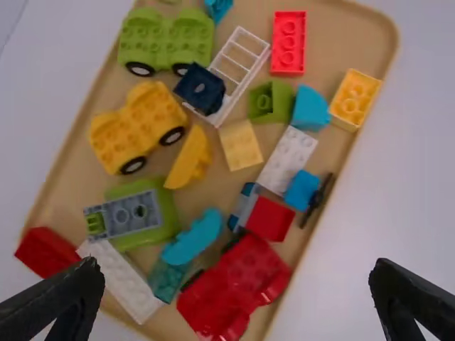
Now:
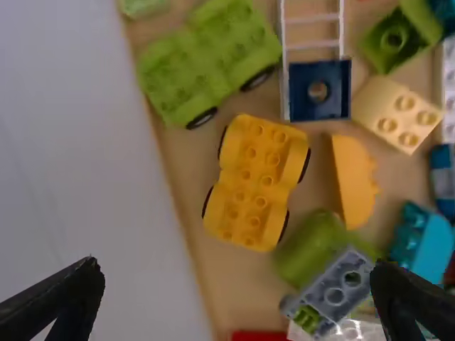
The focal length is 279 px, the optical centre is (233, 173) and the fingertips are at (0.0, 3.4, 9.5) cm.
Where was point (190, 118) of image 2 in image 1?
[131, 60]
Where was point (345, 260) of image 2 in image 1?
[144, 196]
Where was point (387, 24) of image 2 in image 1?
[265, 91]
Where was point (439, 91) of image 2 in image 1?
[271, 149]
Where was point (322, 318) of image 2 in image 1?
[104, 230]
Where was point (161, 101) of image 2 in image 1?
[125, 42]
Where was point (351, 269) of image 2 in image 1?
[143, 204]
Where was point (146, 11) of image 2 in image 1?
out of view
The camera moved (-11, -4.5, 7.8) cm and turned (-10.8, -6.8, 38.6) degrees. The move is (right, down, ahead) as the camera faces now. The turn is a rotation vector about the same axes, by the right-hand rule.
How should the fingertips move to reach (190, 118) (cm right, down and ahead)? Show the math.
In image 1: (131, 60)
Lens distortion: small
Corrected for the turn = (131, 60) rotated by (10.8, 6.8, -38.6) degrees = (94, 88)
Shift in x = 94 - 190 = -96 px
Pixels from centre = 94 - 233 = -139 px
Depth = (focal length · move right - pixels from centre · move ahead) / shift = (279 · (-11) - (-139) · 7.8) / (-96) = (-3069 - (-1084.2)) / (-96) = -1984.8 / (-96) = 20.7 cm
Right of the camera = (x - centre x) · depth / focal length = (190 - 233) · 20.7 / 279 = -3.2 cm
Down from the camera = (y - centre y) · depth / focal length = (118 - 173) · 20.7 / 279 = -4.1 cm
From the fingertips = (right, down, depth) - fingertips = (-3.2, -4.1, 20.7) - (0.0, 3.4, 9.5) = (-3.2, -7.5, 11.2) cm
Is that point where the fingertips would close? no
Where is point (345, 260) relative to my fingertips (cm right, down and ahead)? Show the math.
In image 1: (144, 196)
Lens distortion: small
Corrected for the turn = (144, 196) rotated by (10.8, 6.8, -38.6) degrees = (193, 185)
Shift in x = 193 - 345 = -152 px
Pixels from centre = 193 - 233 = -40 px
Depth = (focal length · move right - pixels from centre · move ahead) / shift = (279 · (-11) - (-40) · 7.8) / (-152) = (-3069 - (-312)) / (-152) = -2757 / (-152) = 18.1 cm
Right of the camera = (x - centre x) · depth / focal length = (345 - 233) · 18.1 / 279 = 7.3 cm
Down from the camera = (y - centre y) · depth / focal length = (260 - 173) · 18.1 / 279 = 5.6 cm
From the fingertips = (right, down, depth) - fingertips = (7.3, 5.6, 18.1) - (0.0, 3.4, 9.5) = (7.3, 2.2, 8.6) cm
Is that point where the fingertips would close? no
